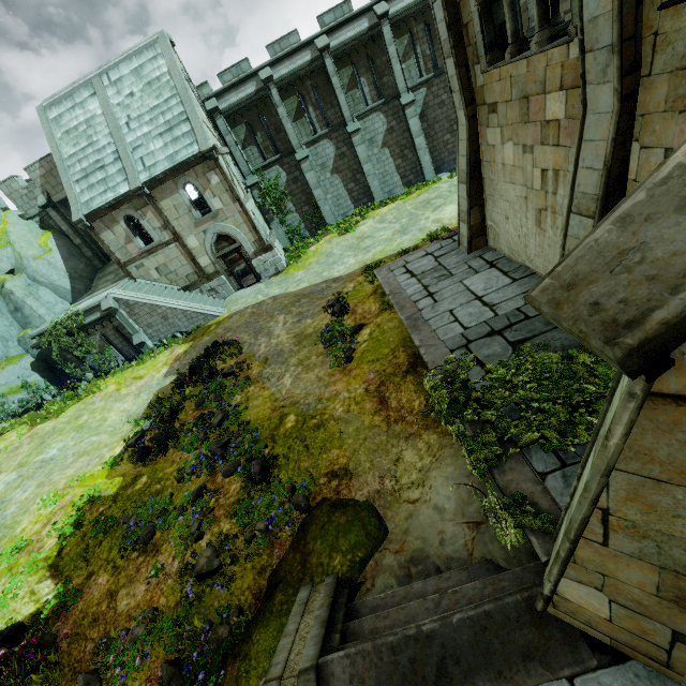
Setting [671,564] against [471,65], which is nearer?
[671,564]

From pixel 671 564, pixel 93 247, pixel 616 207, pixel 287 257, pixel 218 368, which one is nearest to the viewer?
pixel 616 207

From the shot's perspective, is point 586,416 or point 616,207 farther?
point 586,416

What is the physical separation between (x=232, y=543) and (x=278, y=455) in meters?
2.22

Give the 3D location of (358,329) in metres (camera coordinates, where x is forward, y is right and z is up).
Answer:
(11.70, 0.53, 0.46)

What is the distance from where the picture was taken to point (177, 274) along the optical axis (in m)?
21.3

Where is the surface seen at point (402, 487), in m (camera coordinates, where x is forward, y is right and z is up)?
(6.76, 1.17, -2.84)

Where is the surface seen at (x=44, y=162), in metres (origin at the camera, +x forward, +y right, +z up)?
(21.58, -18.78, 11.36)

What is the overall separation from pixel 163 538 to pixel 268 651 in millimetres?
4466

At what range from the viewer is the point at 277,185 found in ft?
76.3

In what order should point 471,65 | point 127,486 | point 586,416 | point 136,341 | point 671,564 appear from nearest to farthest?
point 671,564 → point 586,416 → point 471,65 → point 127,486 → point 136,341

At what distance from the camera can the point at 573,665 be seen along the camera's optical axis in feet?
10.9

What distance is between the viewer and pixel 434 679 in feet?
12.0

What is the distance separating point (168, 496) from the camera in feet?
30.8

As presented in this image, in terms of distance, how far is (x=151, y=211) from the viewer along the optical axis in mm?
19359

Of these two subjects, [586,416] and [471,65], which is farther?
[471,65]

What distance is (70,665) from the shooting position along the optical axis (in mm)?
6621

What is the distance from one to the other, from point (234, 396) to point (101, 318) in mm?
12875

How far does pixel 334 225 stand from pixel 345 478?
19332mm

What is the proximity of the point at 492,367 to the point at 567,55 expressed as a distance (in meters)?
5.31

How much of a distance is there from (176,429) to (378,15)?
23834mm

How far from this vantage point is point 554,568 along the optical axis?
2.92 m

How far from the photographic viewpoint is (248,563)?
6887 millimetres
